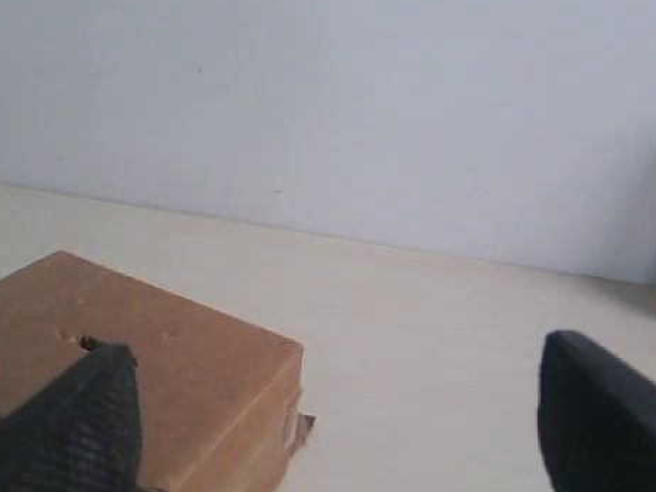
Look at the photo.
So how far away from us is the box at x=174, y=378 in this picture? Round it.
0.39 m
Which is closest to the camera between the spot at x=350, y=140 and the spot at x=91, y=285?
the spot at x=91, y=285
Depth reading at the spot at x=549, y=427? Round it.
0.12 m
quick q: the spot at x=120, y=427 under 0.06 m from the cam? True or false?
false
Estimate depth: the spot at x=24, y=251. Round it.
0.68 m
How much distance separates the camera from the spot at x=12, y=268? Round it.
0.65 m
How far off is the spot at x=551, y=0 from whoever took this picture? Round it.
0.61 m
